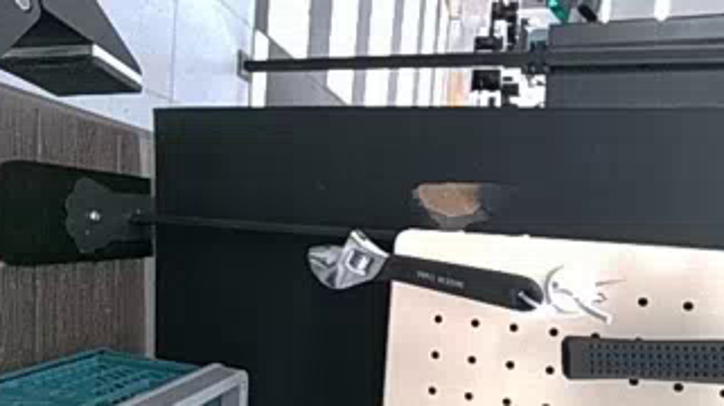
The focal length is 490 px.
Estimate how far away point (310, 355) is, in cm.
46.8
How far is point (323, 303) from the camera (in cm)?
45.8
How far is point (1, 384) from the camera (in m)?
0.350
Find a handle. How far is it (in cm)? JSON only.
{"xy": [702, 362], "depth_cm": 26.8}
